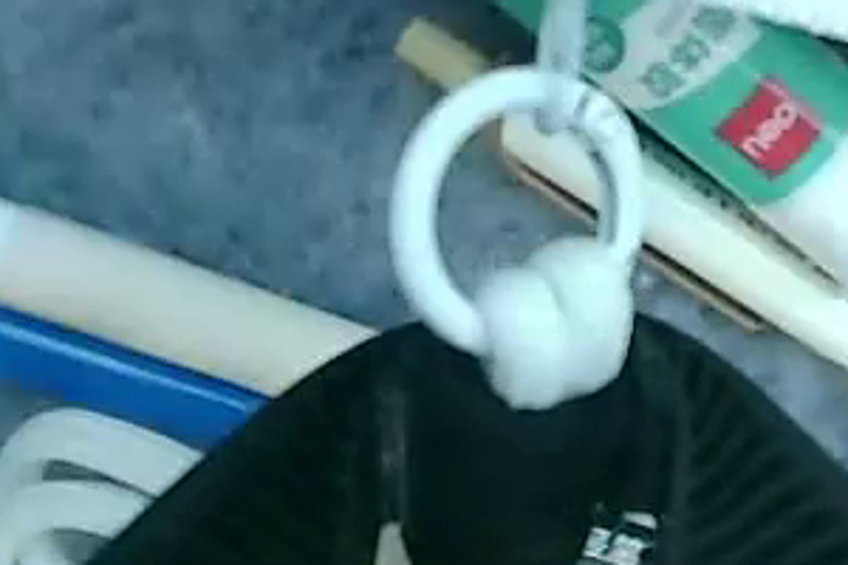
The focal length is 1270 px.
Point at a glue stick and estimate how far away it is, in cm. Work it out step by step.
Pixel: (753, 100)
Edges: (729, 190), (839, 57)
Size in pixels = sqrt((839 - 729)**2 + (190 - 57)**2) = 173 px
True size ~ 1.9 cm
Depth = focal length * true size / size in pixels = 1270 * 1.9 / 173 = 13.9 cm
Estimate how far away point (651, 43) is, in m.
0.13
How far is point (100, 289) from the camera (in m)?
0.15
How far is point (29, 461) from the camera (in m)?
0.17
